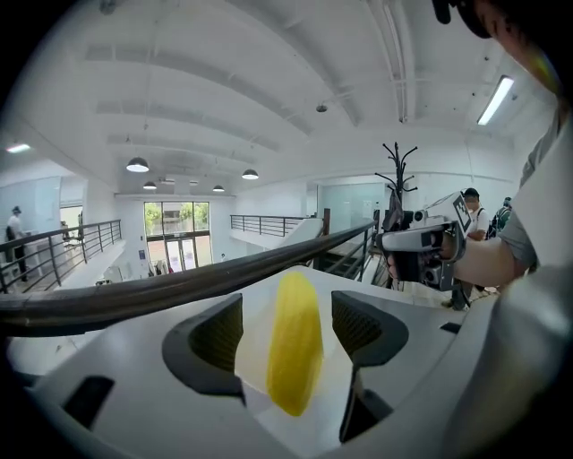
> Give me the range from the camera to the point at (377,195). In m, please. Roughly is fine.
4.28
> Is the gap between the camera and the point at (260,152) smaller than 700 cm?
Yes
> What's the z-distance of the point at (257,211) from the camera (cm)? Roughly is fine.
601
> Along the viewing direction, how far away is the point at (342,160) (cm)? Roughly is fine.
350
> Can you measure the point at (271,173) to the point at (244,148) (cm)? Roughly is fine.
140
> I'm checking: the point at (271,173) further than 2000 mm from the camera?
Yes
